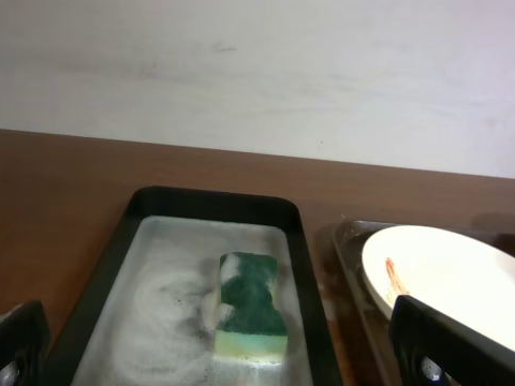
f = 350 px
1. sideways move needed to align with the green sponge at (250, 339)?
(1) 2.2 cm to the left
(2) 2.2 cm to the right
(2) 2.2 cm to the right
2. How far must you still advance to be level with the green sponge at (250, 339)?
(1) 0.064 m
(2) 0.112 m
(2) 0.112 m
